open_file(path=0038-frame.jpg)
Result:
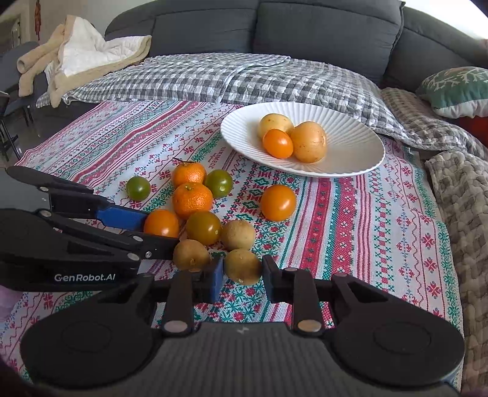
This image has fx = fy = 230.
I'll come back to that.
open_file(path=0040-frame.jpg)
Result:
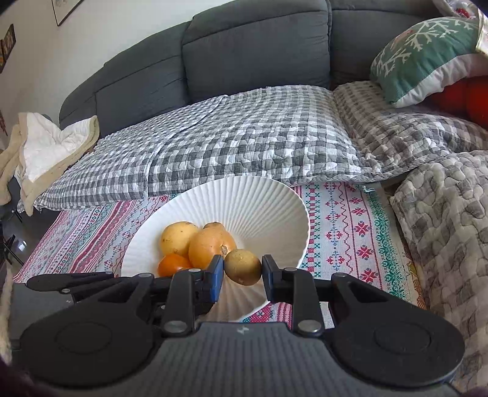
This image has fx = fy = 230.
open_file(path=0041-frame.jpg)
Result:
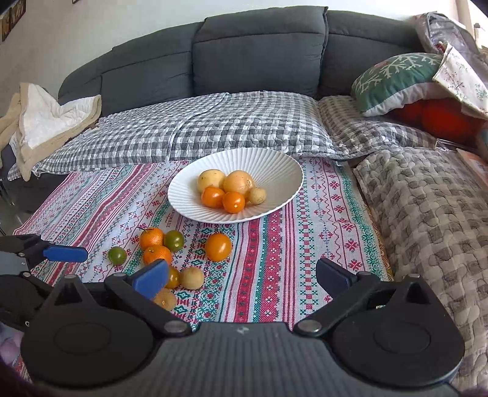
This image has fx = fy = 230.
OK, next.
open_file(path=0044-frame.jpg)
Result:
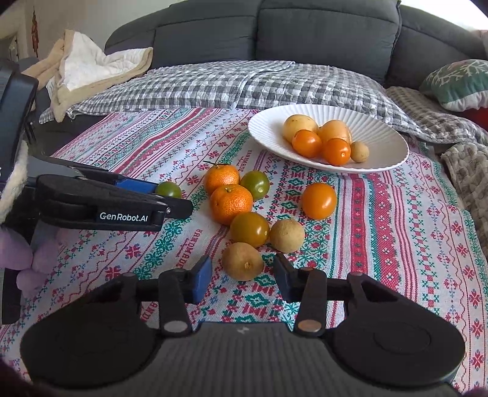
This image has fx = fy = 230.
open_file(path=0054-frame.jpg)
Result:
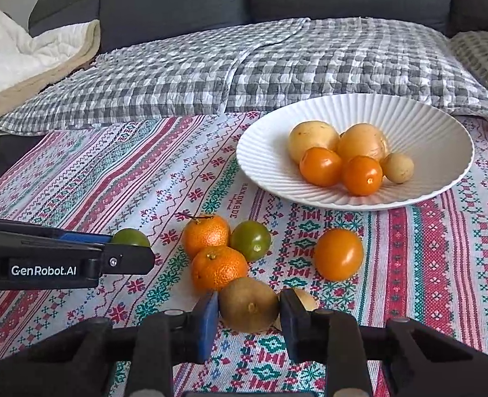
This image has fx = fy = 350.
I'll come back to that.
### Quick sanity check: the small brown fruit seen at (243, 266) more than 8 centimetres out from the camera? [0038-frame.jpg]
yes

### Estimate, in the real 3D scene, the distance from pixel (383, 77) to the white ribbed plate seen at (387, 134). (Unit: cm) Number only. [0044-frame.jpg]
62.9

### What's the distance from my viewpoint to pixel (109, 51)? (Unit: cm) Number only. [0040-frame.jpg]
95.5

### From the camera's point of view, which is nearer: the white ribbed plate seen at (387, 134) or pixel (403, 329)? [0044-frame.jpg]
pixel (403, 329)

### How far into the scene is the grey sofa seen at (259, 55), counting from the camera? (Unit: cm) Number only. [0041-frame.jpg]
76.4

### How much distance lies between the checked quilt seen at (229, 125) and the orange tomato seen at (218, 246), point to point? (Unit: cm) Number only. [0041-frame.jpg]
33.1

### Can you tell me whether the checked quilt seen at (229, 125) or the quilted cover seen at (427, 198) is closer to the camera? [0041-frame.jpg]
quilted cover

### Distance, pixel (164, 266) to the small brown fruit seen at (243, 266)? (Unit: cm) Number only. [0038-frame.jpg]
7.5

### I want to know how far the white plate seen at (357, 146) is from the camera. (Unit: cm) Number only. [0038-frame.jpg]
26.6

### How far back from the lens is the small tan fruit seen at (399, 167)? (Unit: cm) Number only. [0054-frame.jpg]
24.9

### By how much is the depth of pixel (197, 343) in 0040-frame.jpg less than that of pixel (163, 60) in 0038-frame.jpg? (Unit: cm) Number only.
75.3

